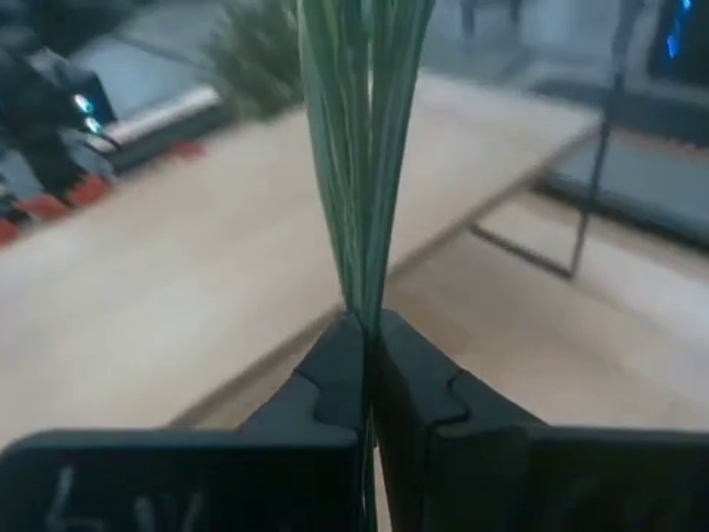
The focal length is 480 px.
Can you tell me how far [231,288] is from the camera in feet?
0.770

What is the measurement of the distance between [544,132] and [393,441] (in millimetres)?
296

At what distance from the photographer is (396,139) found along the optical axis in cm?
11.0

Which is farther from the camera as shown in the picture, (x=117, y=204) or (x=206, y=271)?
(x=117, y=204)

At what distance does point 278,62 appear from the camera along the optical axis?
469 mm

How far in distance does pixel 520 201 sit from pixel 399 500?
1.616 ft

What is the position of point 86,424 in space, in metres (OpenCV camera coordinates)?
(-0.105, 0.062, 0.178)

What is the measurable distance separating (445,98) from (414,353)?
13.38 inches

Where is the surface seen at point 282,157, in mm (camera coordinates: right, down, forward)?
(-52, -78, 338)

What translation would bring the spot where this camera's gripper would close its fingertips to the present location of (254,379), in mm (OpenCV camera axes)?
(-42, 29, 84)

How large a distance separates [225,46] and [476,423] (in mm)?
490

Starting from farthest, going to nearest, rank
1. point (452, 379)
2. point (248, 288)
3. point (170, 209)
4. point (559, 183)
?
point (559, 183)
point (170, 209)
point (248, 288)
point (452, 379)

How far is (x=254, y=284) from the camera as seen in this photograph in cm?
23.5

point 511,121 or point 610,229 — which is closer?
point 511,121

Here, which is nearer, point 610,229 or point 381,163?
point 381,163

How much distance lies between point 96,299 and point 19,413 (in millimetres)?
69

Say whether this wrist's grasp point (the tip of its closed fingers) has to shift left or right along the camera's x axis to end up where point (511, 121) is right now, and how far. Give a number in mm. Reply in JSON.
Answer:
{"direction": "right", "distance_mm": 107}

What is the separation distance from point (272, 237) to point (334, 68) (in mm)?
165

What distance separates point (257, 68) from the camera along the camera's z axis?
46.9 cm

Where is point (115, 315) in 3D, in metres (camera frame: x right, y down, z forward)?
(-0.118, 0.024, 0.226)

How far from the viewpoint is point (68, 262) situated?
0.870 ft

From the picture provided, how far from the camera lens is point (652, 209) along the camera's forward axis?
0.490m

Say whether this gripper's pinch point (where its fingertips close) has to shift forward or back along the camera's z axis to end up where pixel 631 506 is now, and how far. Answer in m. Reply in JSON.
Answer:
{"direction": "back", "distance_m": 0.074}

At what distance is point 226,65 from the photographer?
469 mm

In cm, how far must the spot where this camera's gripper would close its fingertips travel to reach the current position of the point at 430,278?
34.5

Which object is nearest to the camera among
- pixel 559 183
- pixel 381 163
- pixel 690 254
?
pixel 381 163

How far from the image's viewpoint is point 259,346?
0.206m
